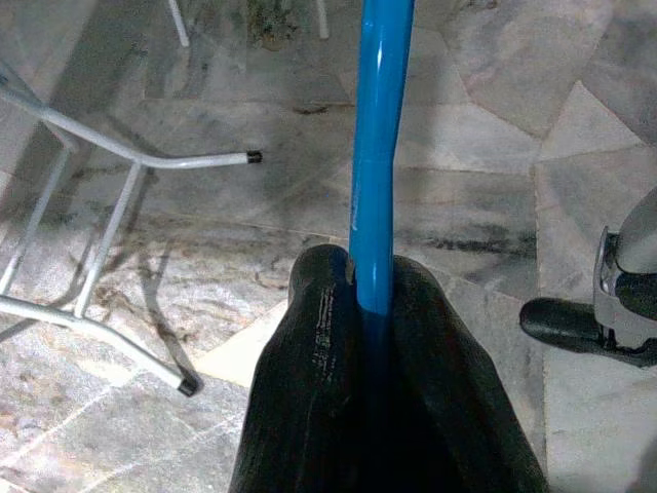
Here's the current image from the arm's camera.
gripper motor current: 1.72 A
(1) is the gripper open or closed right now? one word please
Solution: closed
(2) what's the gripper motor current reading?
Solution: 1.72 A
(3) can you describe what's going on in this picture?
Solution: the camera is looking down at a floor of irregular stone-like tiles in grey and cream tones. two dark gripper fingers are around a glossy blue bar that runs up out of the top of the view. there are thin metal legs on the left and a black and grey object at the right edge.
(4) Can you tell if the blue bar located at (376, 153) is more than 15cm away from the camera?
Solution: no
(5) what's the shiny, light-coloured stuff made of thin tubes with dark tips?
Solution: metal furniture legs
